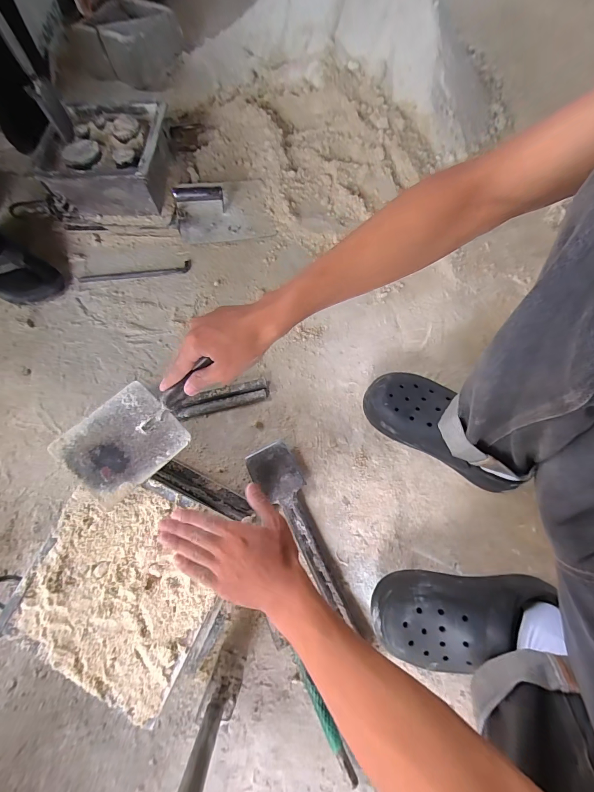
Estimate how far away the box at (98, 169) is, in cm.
68.2
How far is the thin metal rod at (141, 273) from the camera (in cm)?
69.0
